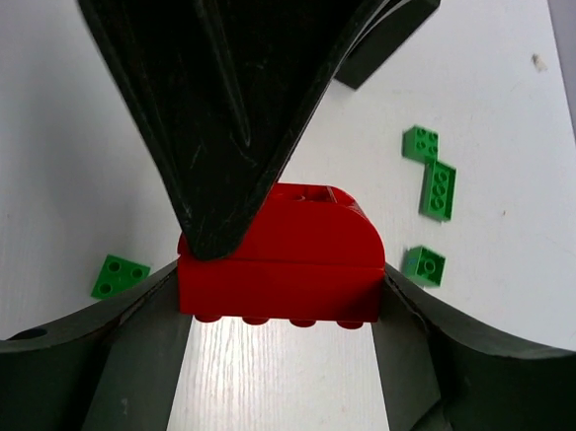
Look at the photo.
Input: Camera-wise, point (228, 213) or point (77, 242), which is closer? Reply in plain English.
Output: Closer: point (228, 213)
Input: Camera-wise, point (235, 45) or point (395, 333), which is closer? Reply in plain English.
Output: Closer: point (235, 45)
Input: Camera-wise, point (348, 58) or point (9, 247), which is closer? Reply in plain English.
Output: Closer: point (9, 247)
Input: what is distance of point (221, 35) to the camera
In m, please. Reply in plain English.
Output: Estimated at 0.083 m.
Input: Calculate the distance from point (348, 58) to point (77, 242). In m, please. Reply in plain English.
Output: Best guess: 0.291 m.
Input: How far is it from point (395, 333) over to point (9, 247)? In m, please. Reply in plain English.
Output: That's roughly 0.279 m.
